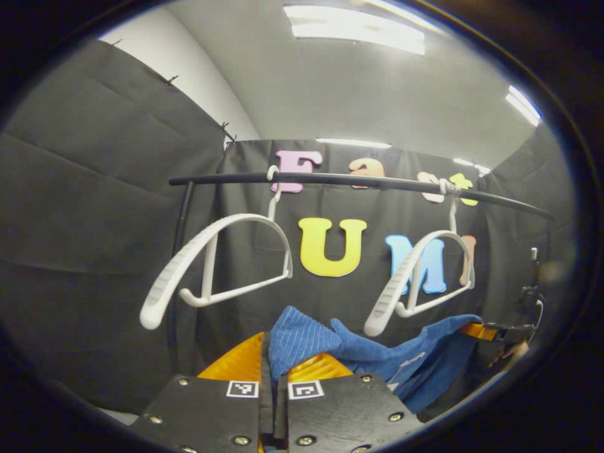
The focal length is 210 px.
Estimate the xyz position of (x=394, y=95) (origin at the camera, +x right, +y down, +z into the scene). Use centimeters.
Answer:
(118.1, -171.6, 169.5)

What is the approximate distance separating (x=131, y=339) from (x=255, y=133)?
297.8 cm

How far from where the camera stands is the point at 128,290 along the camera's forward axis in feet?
1.74

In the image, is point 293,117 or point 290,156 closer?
point 290,156

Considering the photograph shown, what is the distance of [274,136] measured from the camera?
2.90 meters

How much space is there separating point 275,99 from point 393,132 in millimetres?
1672

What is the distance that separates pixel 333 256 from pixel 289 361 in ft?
2.80

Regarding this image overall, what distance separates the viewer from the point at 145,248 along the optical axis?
2.138 ft

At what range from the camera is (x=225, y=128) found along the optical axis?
1278mm

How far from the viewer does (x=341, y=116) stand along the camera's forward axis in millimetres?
2293

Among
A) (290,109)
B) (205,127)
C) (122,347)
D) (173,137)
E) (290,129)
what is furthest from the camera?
(290,129)

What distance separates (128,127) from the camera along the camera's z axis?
20.34 inches

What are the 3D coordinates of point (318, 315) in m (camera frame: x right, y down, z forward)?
(0.083, 0.421, 0.769)

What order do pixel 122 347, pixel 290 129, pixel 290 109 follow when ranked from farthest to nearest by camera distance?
pixel 290 129
pixel 290 109
pixel 122 347

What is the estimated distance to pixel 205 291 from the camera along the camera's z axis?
0.13 meters

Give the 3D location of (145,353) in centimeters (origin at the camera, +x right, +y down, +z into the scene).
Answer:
(-65.1, 65.2, 49.9)

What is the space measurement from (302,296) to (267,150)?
1.01m

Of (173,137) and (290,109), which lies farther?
(290,109)

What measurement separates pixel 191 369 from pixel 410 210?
1.51 meters

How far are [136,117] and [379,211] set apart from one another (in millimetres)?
1312

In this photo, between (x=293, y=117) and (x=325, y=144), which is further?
(x=293, y=117)

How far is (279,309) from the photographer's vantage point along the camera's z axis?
790 millimetres

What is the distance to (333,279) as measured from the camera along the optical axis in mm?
846
